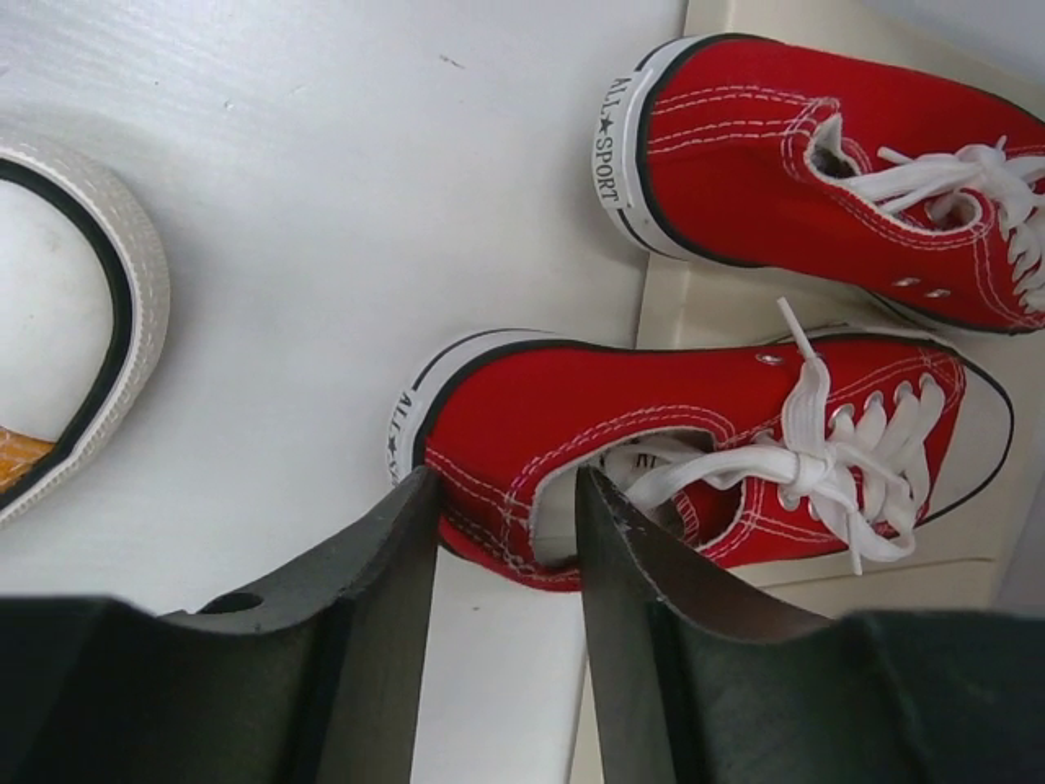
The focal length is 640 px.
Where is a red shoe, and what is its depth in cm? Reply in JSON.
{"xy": [742, 154], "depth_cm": 14.2}
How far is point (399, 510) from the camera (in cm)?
11.3
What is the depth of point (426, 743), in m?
0.248
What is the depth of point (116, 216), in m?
0.141
